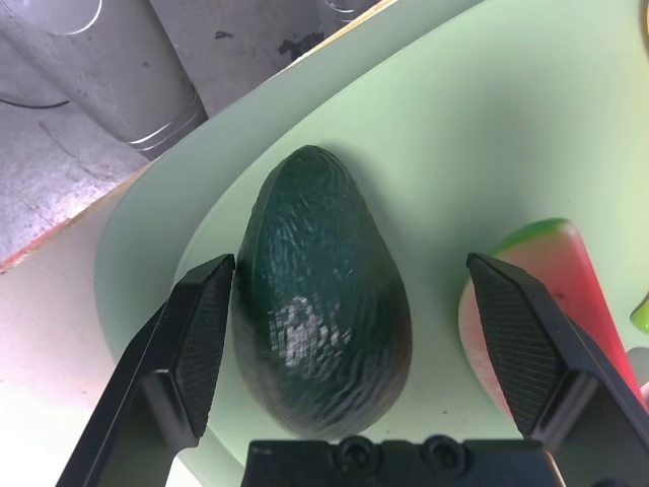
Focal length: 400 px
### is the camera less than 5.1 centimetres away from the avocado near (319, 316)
No

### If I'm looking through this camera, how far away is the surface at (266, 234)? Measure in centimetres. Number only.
11.5

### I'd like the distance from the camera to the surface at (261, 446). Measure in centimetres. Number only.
6.4

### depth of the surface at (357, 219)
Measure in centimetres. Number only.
12.0

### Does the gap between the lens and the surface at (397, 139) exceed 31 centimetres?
No

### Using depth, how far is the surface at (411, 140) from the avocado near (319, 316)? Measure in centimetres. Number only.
9.5

